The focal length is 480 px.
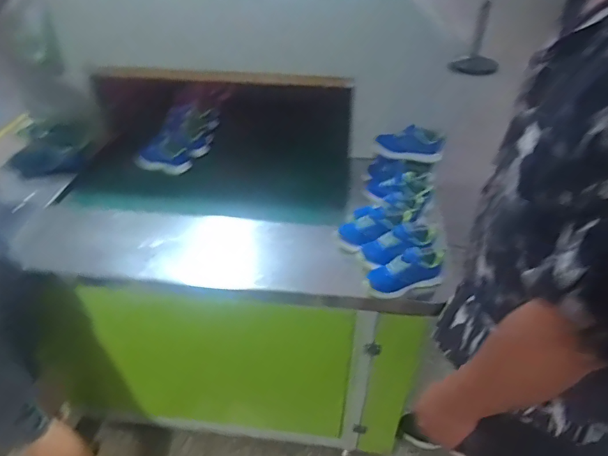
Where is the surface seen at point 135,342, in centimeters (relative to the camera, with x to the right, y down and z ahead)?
(-43.8, 29.8, 123.3)

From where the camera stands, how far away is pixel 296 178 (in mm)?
1496

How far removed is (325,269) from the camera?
106.6 cm

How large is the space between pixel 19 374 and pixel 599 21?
1.081 m

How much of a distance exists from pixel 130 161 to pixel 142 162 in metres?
0.036

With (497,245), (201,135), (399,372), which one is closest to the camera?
(497,245)

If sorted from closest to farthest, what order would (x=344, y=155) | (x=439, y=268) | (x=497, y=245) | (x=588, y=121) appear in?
1. (x=588, y=121)
2. (x=497, y=245)
3. (x=439, y=268)
4. (x=344, y=155)

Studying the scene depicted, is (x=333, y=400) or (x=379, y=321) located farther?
(x=333, y=400)

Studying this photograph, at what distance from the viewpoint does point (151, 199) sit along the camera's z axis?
4.572ft

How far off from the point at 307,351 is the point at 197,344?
0.951ft

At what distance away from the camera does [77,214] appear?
1250 millimetres

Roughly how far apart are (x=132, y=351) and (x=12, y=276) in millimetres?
423

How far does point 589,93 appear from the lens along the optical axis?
452 millimetres

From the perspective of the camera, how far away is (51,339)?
45.31 inches

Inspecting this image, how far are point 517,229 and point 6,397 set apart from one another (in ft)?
3.106

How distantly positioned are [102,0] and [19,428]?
3.614 feet

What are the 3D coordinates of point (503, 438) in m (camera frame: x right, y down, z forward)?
(0.313, 0.330, 0.751)

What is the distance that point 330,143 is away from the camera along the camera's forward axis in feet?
4.658

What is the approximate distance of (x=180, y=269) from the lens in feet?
3.561

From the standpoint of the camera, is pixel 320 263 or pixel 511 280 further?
pixel 320 263

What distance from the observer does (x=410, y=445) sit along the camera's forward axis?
1442 millimetres

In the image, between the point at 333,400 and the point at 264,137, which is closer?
the point at 333,400

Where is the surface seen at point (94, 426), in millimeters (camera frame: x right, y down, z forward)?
(-644, 610, 1458)
